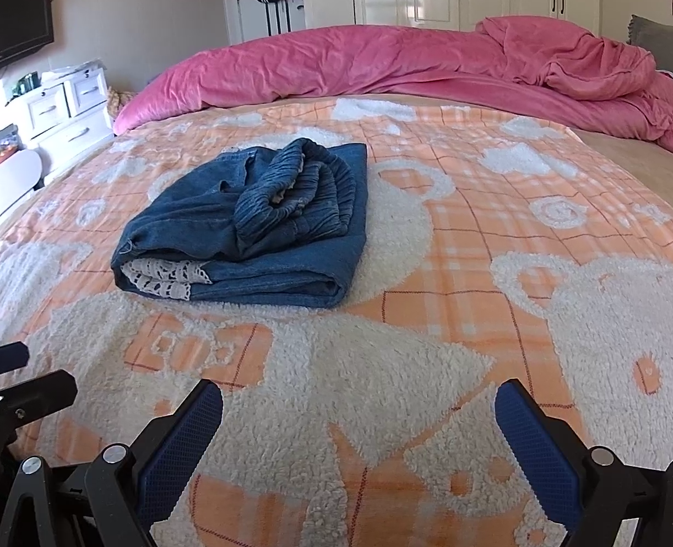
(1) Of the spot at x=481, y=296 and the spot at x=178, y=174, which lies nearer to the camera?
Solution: The spot at x=481, y=296.
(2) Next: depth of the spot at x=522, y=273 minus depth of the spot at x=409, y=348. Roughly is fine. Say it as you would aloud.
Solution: Four centimetres.
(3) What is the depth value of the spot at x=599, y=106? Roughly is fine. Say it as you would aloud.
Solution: Fifty-four centimetres.
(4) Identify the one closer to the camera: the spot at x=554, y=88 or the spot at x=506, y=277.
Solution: The spot at x=506, y=277.
